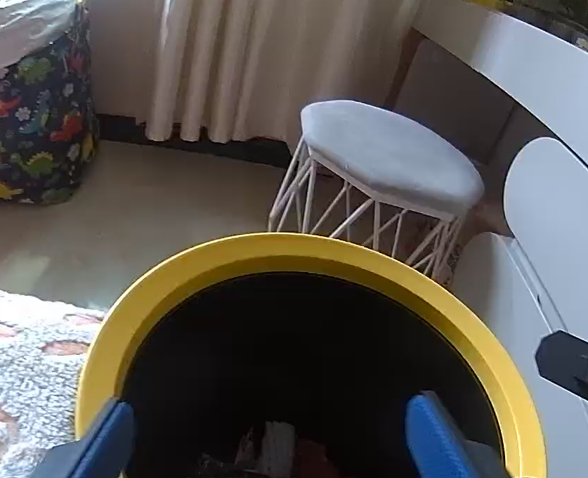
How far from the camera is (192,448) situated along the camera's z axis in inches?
13.38

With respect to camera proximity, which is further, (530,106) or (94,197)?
(94,197)

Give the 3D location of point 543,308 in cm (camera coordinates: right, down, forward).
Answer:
(36.2, 8.9, 54.6)

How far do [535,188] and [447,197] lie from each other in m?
0.15

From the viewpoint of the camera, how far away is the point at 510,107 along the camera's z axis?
1.28m

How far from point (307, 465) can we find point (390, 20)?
1110 mm

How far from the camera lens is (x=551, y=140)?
57.5 cm

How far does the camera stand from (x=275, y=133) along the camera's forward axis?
1325 mm

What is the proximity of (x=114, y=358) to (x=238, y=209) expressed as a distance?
1049 mm

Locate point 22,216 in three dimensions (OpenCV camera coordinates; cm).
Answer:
(-71.1, -8.0, 98.5)

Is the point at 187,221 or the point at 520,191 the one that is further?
the point at 187,221

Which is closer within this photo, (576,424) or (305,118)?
(576,424)

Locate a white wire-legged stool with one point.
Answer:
(389,166)

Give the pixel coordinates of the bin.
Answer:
[512, 384]

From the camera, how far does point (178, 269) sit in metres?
0.26

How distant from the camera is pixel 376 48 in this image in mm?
1128

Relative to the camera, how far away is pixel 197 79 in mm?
1107

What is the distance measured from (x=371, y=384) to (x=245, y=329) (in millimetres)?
121

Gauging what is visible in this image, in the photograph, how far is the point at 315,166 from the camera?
0.72 meters
